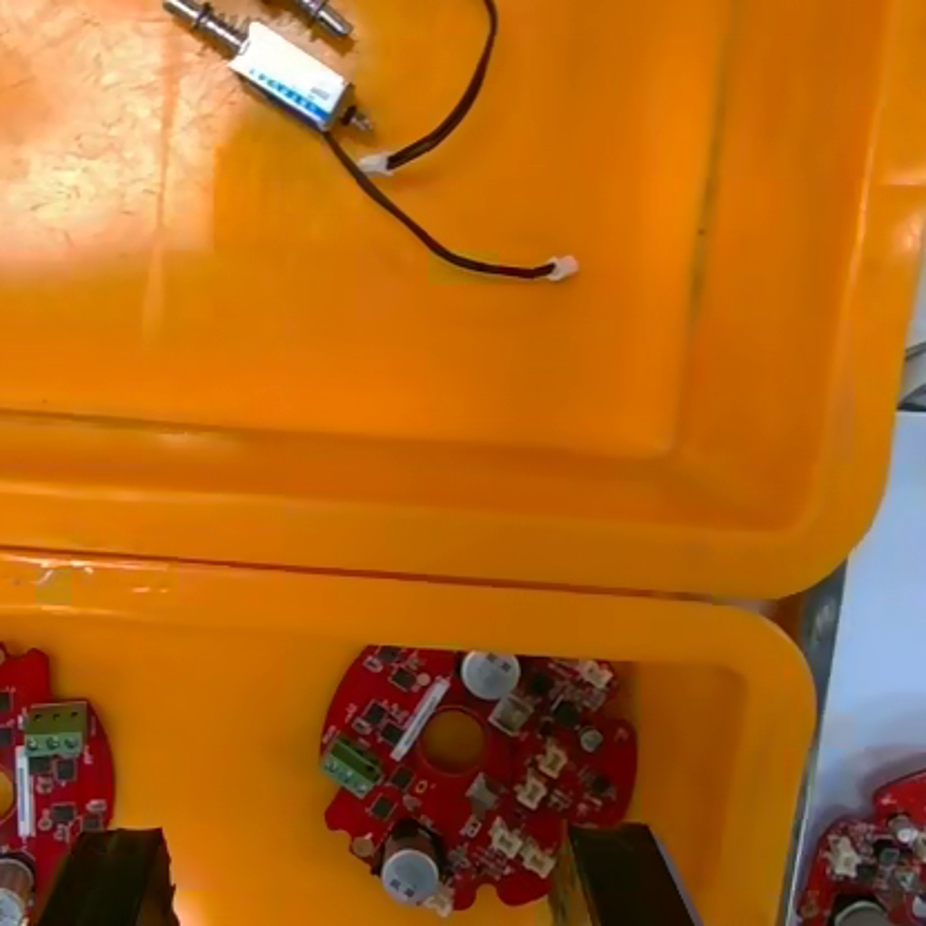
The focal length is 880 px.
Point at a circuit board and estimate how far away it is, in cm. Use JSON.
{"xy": [548, 753], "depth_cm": 24.8}
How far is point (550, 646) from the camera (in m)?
0.192
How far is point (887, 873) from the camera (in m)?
0.269
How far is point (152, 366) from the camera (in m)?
0.242
